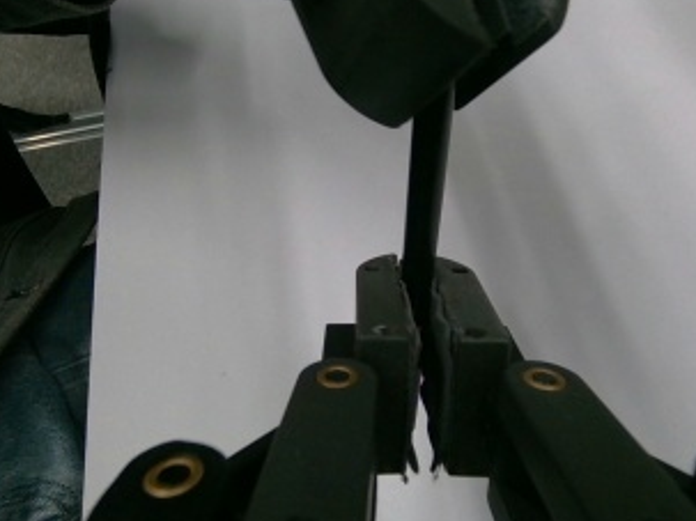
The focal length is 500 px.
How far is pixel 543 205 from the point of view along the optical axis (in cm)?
18.3

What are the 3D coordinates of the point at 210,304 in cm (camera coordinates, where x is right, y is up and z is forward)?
(-4.8, -1.5, 17.7)

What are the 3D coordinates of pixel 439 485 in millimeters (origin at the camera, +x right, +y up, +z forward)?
(26, -64, 142)

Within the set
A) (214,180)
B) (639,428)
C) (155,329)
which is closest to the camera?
(639,428)

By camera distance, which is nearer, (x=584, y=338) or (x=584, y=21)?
(x=584, y=338)

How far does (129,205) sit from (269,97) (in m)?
0.075

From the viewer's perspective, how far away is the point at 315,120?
0.212 metres

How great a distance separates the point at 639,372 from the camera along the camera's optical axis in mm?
152

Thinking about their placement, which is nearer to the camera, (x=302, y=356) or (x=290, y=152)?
(x=302, y=356)

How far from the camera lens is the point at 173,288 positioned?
18.0 cm

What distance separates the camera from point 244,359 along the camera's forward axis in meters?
0.166

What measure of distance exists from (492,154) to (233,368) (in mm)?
126

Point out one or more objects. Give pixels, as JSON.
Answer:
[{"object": "thin black strip", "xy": [430, 180]}]

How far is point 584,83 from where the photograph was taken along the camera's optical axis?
0.209m

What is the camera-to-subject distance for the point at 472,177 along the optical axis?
0.192 m

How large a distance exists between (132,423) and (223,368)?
0.032m

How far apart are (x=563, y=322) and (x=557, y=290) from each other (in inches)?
0.45

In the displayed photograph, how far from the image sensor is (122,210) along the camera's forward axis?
19.8 cm
